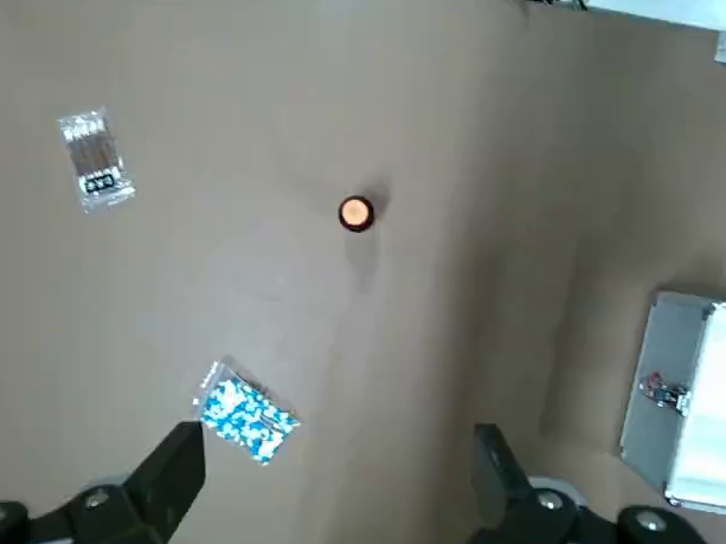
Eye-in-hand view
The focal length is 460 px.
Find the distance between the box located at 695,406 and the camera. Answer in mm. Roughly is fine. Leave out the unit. 514
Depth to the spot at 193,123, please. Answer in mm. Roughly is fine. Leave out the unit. 630
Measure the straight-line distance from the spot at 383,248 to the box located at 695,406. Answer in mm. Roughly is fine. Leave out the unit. 416
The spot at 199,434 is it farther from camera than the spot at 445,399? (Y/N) N.
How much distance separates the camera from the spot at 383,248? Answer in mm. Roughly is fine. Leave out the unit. 636
